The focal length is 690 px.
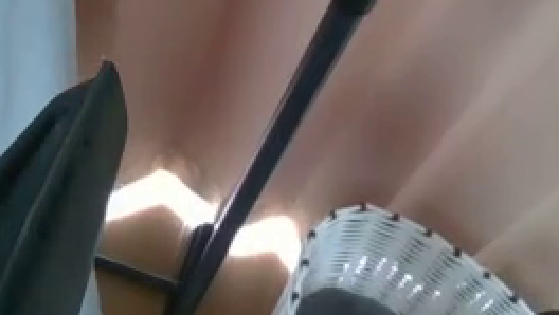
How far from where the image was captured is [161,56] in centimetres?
87.2

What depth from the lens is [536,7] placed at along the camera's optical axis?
71.8cm

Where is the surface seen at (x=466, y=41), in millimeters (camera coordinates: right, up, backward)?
(215, 133, -770)

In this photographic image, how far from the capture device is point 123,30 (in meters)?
0.84

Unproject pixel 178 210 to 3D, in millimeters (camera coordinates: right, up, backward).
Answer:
(-161, -85, -1137)

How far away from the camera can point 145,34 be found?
84.1cm

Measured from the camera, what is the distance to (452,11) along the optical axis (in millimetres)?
728

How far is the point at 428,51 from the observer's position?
0.79 meters

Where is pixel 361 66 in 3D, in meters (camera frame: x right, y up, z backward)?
(0.100, 0.111, -0.828)

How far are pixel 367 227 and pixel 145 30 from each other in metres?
0.35

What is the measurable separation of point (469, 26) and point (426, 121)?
190 mm

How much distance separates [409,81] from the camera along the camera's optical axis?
2.770ft

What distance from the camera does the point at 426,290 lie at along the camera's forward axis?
2.644ft

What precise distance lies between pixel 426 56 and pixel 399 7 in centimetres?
9.0

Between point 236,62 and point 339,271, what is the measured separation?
287 millimetres

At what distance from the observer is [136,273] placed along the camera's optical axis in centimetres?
106.7
